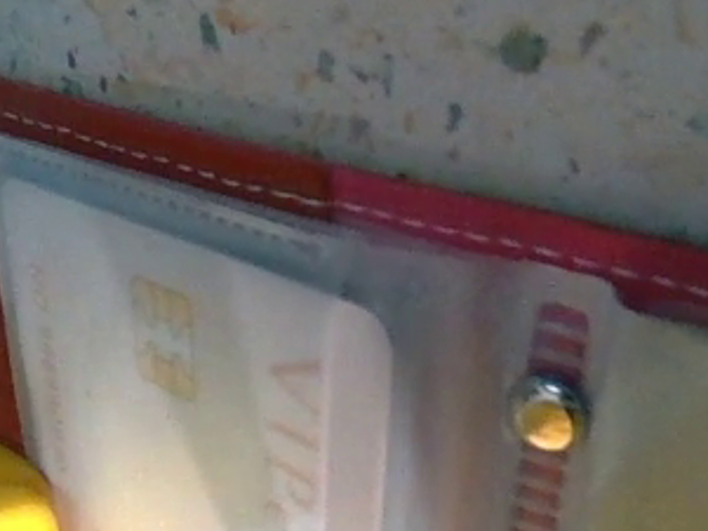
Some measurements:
Between point (62, 454) and the pale card seen at (186, 456), the distance is 2.3 cm.
As the crow flies, point (234, 529) to point (236, 151) is 4.1 cm.
From where the picture was taken, point (62, 454) is about 11.4 cm away.
From where the picture was taken, point (234, 529) is about 9.9 cm away.
Along the camera's viewing axis, point (71, 151) is 10.0 cm out.
